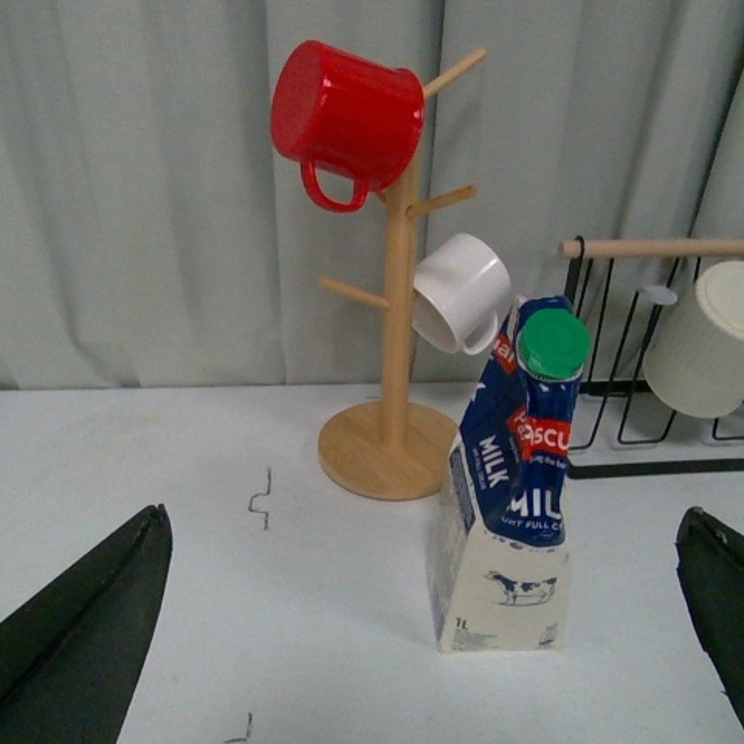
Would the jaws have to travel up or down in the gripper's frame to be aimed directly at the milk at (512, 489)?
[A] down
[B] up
[A]

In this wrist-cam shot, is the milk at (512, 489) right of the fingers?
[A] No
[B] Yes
[B]

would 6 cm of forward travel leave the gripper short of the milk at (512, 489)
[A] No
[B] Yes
[B]

